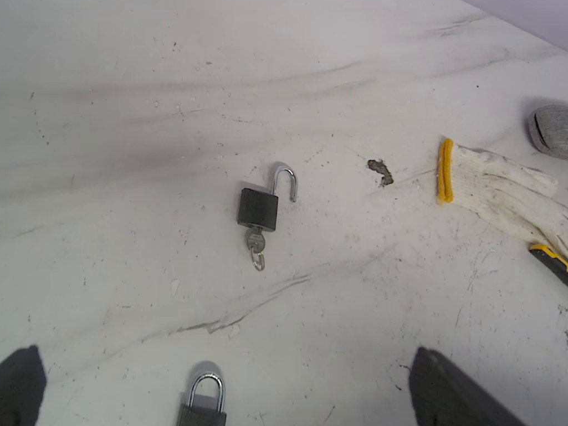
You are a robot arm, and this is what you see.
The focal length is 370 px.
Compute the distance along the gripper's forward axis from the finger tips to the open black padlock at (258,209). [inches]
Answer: The open black padlock at (258,209) is 7.8 inches ahead.
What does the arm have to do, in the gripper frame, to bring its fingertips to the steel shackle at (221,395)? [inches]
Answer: In the end effector's own frame, reaching the steel shackle at (221,395) takes a move of 0.2 inches left, 6.8 inches down and 4.2 inches forward.
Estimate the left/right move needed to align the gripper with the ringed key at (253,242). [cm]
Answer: Just about 2.2 centimetres right.
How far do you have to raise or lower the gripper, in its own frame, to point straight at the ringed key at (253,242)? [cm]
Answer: The TCP, moving up or down in gripper coordinates to center on the ringed key at (253,242), needs to go 10.7 centimetres down.
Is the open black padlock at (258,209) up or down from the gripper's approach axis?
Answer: For pointing at the open black padlock at (258,209), the required vertical shift in gripper coordinates is down.
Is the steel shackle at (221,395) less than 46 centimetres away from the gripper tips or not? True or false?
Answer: True.
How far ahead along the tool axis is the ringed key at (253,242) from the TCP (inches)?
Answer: Around 7.3 inches to go.
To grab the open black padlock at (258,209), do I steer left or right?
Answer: Going by the photo, right.
